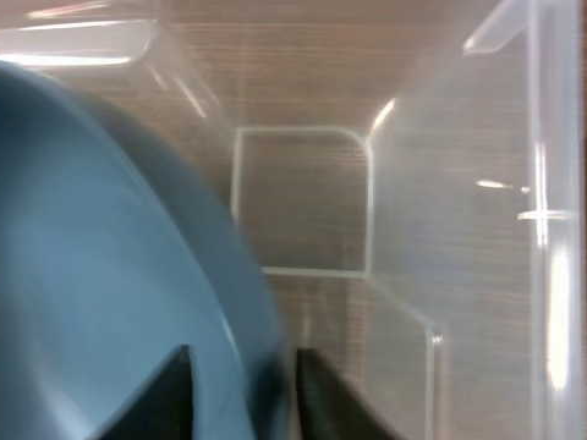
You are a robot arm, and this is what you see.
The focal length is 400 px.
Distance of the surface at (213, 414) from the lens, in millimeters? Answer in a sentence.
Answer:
The surface at (213, 414) lies at roughly 128 millimeters from the camera.
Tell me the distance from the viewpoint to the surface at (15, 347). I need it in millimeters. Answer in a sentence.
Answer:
The z-distance from the camera to the surface at (15, 347) is 146 millimeters.
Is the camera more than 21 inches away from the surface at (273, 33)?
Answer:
No.
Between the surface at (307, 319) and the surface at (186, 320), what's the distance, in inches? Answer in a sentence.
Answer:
The surface at (186, 320) lies at a distance from the surface at (307, 319) of about 3.6 inches.
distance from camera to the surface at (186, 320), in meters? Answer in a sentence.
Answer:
The depth of the surface at (186, 320) is 0.125 meters.
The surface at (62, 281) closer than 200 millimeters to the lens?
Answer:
Yes.
